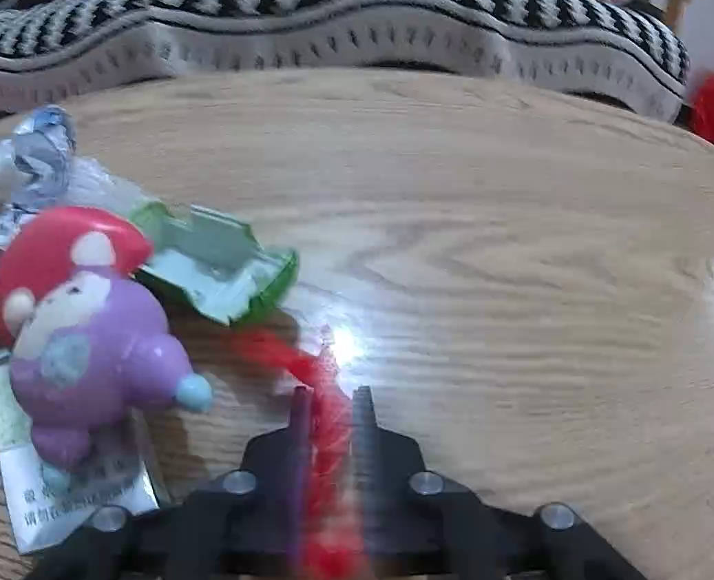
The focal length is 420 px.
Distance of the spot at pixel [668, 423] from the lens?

13.0 cm

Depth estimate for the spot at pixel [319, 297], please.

16.0 cm

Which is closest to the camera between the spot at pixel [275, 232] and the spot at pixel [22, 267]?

the spot at pixel [22, 267]

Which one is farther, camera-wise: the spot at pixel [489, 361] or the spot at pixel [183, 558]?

the spot at pixel [489, 361]

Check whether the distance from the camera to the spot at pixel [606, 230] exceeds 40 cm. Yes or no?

no

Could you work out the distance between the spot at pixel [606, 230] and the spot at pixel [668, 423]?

10.9 cm

